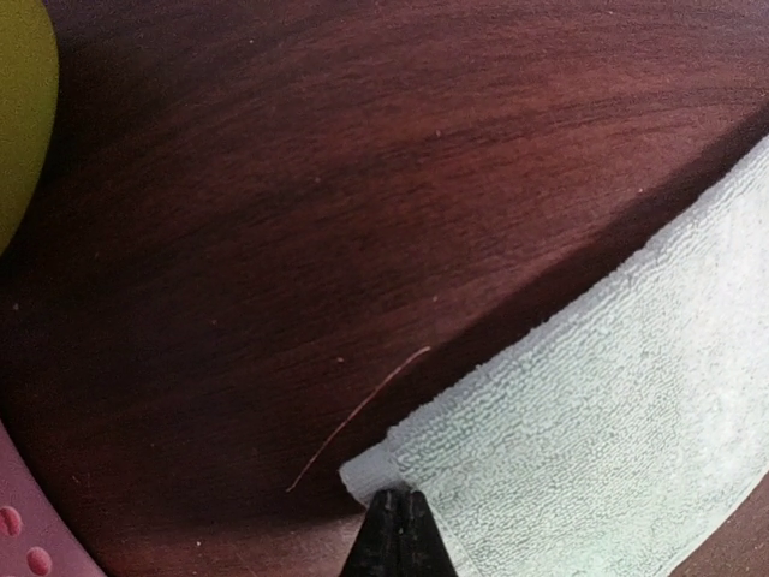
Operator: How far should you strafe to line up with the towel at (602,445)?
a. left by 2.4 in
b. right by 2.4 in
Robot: b
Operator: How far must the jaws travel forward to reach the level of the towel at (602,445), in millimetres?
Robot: 17 mm
